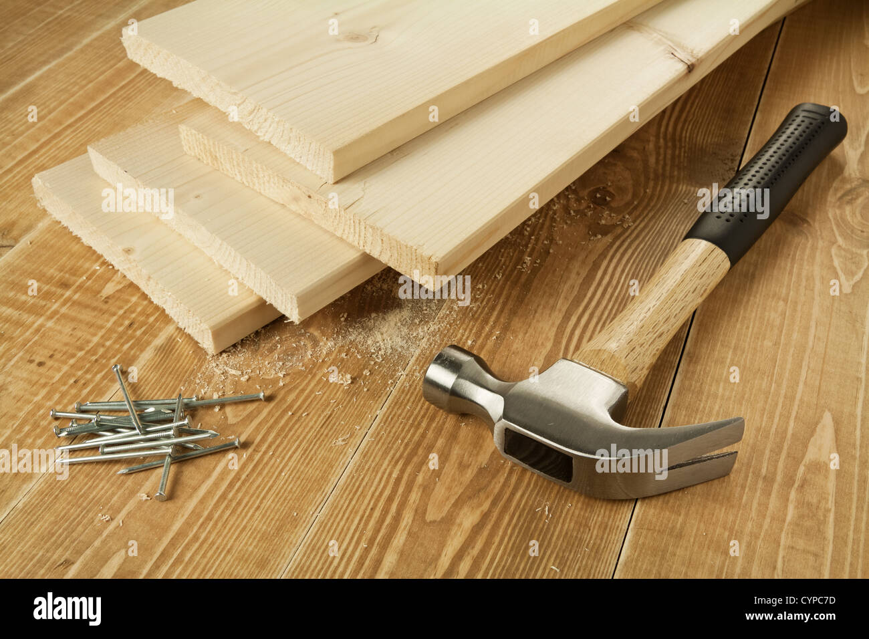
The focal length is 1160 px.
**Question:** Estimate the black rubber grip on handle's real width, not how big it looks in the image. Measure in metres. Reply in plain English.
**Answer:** Close to 0.032 metres.

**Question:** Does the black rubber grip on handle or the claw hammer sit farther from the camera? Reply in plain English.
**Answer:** The black rubber grip on handle is further.

